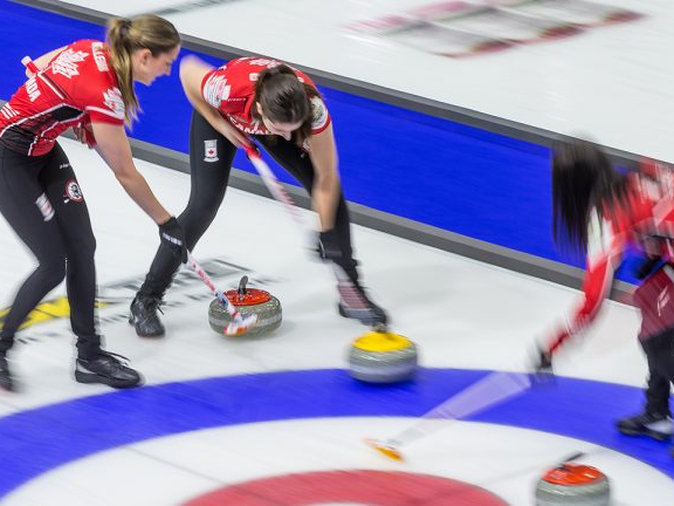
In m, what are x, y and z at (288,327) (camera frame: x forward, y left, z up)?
(12.79, 0.19, -0.30)

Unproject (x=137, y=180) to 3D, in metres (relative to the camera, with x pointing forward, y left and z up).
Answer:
(10.79, 0.67, 0.24)

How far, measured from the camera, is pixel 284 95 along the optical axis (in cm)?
1076

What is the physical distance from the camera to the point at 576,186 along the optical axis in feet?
31.0

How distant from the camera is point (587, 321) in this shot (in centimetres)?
958

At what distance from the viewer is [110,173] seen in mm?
16098

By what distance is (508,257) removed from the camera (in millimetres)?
14052

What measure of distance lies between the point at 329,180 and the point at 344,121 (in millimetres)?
4308

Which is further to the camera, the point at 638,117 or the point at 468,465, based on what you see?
the point at 638,117

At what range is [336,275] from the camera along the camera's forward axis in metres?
12.5

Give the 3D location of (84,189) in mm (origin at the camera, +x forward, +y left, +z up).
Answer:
(15622, 1224, 310)

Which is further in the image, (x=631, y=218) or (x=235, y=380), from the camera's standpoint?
(x=235, y=380)

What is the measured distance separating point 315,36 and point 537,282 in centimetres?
564

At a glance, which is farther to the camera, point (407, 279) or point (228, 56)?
point (228, 56)

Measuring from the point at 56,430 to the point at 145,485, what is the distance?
79 centimetres

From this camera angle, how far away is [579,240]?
9521mm

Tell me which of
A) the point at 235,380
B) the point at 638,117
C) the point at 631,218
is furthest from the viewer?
the point at 638,117

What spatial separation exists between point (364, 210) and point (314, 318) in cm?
220

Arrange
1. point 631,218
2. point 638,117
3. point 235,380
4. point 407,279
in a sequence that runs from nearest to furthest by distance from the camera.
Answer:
1. point 631,218
2. point 235,380
3. point 407,279
4. point 638,117

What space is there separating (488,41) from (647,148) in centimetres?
359

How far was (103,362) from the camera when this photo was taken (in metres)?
11.5

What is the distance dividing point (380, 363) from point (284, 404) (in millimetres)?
379

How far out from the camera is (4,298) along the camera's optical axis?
43.1ft
